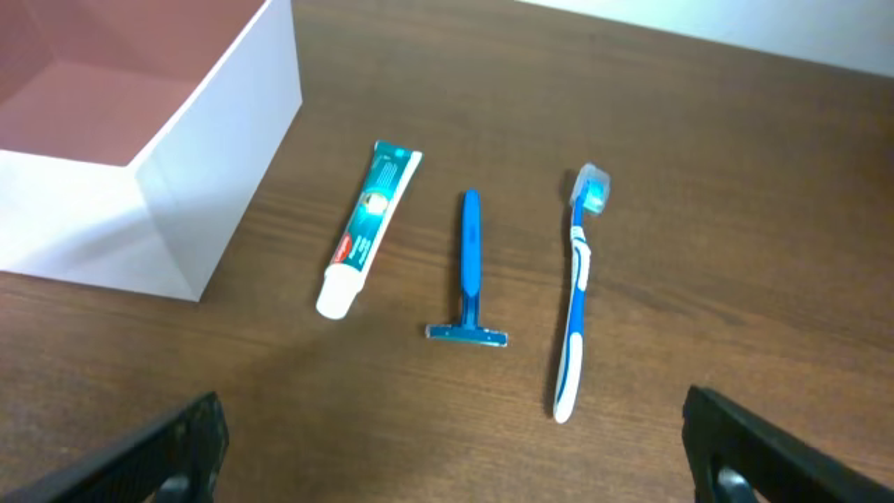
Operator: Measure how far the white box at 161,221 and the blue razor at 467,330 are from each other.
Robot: Close to 0.153 meters.
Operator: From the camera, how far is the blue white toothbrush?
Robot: That's 0.317 meters.
